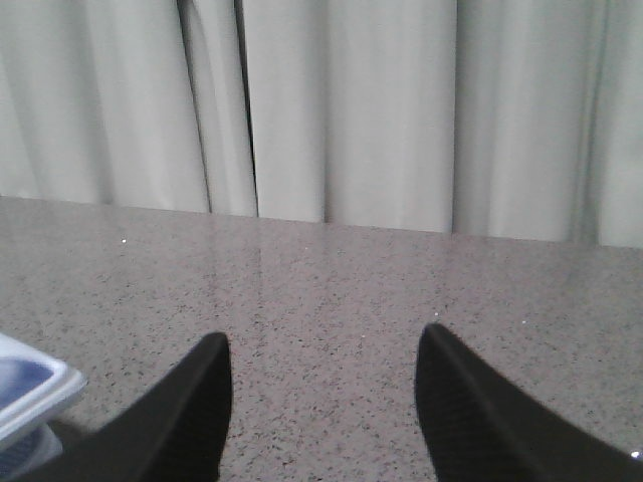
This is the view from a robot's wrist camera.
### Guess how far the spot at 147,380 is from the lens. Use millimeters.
354mm

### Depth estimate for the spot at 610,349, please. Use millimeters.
384mm

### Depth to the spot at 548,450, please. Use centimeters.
6.6cm

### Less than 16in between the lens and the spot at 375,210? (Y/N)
N

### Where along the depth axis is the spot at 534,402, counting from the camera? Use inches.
3.2in

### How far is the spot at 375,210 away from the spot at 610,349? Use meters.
0.328m

